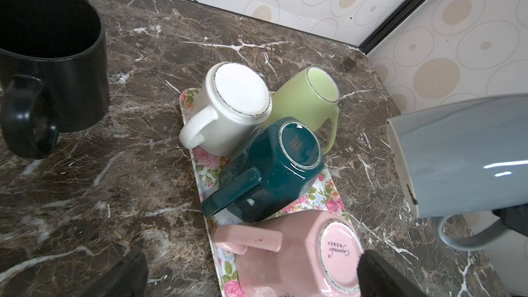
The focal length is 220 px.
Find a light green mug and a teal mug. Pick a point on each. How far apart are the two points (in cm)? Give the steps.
Light green mug: at (306, 98), depth: about 27.1 cm
Teal mug: at (275, 166), depth: about 18.4 cm
Gap across the image: about 8.5 cm
Depth gap = 27.1 - 18.4 = 8.7 cm
Distance = sqrt(gap across the image^2 + depth gap^2) = sqrt(8.5^2 + 8.7^2) = 12.2 cm
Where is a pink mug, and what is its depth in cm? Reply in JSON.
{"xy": [296, 265], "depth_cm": 16.1}
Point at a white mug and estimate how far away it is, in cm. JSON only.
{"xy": [232, 108], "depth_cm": 22.2}
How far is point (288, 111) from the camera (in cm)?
29.1
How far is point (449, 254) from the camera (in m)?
0.431
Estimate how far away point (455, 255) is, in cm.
43.8
